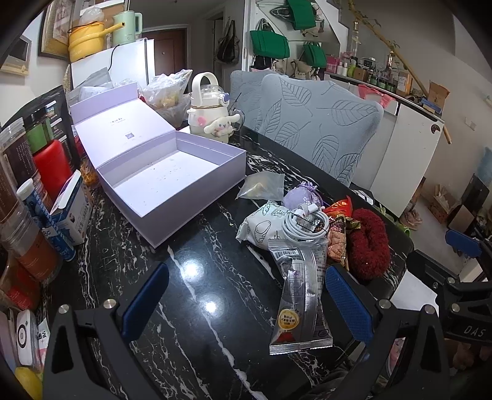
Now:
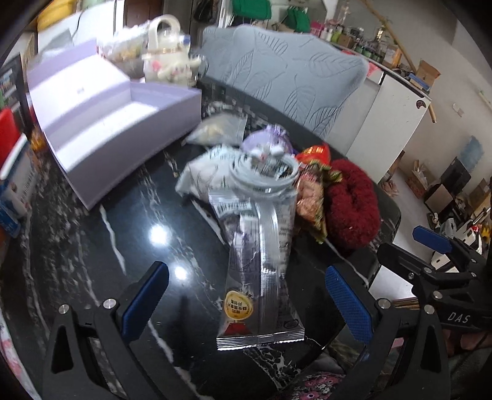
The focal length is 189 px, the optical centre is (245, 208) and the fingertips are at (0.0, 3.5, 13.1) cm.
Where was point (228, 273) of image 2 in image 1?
[282, 297]
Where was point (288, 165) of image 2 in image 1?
[321, 219]
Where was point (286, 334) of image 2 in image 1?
[319, 342]
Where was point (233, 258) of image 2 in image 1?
[287, 286]
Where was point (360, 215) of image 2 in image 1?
[374, 253]
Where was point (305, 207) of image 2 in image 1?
[333, 251]
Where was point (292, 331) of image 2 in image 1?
[324, 339]
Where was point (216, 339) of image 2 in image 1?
[269, 346]
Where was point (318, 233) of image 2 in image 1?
[342, 269]
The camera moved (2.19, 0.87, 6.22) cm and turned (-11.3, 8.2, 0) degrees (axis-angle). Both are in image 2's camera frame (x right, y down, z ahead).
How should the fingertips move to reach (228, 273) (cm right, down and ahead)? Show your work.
Same point in image 1: (282, 297)
Lens distortion: too large to triangulate
Depth ≈ 11.7 cm
Right of the camera ≈ -1.1 cm
Down from the camera ≈ 4.2 cm
Offset = (right, down, depth) - fingertips = (-1.1, 4.2, 11.7) - (0.0, 3.5, 13.1) = (-1.1, 0.7, -1.4) cm
Between the fingers? yes
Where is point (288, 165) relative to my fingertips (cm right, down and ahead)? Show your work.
Same point in image 1: (321, 219)
Lens distortion: too large to triangulate
Depth ≈ 16.2 cm
Right of the camera ≈ 3.9 cm
Down from the camera ≈ -3.8 cm
Offset = (right, down, depth) - fingertips = (3.9, -3.8, 16.2) - (0.0, 3.5, 13.1) = (3.9, -7.3, 3.1) cm
Between the fingers? no
